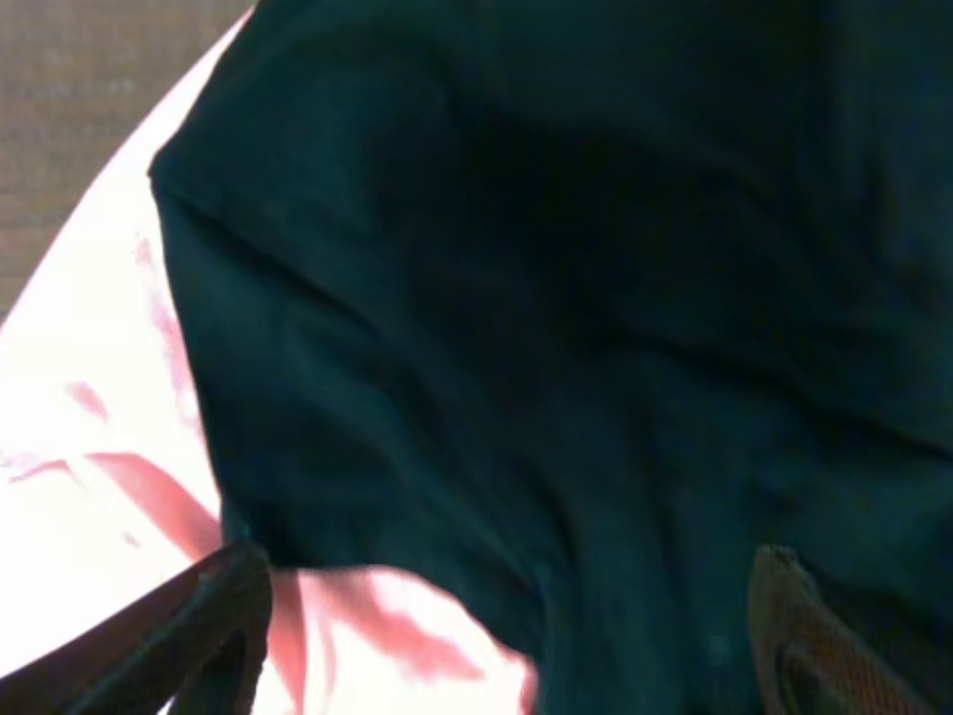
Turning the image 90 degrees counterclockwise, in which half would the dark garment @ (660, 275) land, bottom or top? Top
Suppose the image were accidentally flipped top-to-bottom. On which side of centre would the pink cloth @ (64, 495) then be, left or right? Left
